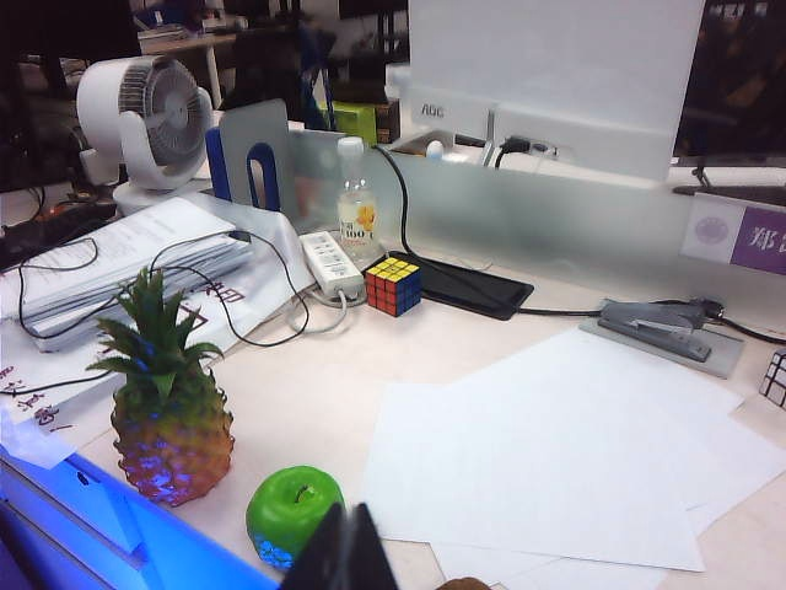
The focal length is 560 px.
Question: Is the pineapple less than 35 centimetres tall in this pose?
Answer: yes

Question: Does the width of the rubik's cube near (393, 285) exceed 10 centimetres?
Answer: no

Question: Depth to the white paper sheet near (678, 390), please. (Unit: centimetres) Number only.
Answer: 64.4

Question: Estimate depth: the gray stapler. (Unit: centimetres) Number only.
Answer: 69.9

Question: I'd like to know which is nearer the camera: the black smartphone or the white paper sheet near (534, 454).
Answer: white paper sheet

